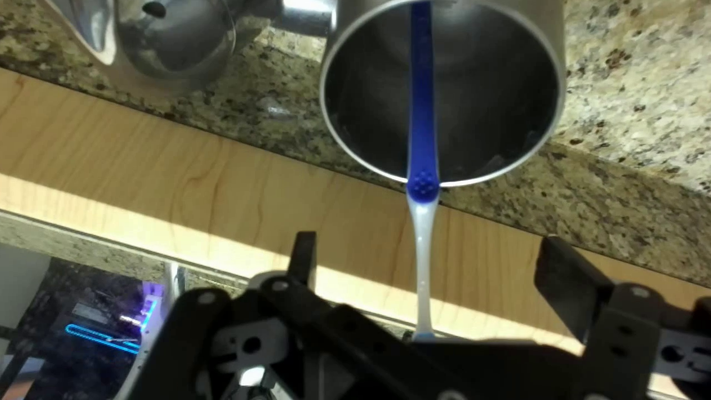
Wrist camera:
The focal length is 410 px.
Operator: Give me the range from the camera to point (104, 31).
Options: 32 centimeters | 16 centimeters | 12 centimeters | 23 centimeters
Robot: 12 centimeters
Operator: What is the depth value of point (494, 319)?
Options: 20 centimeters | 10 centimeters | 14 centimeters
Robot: 20 centimeters
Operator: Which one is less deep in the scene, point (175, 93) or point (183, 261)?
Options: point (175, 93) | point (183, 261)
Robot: point (175, 93)
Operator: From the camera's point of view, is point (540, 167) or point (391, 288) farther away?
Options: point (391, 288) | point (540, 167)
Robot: point (540, 167)
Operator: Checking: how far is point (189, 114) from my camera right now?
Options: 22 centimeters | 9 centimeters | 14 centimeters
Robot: 22 centimeters
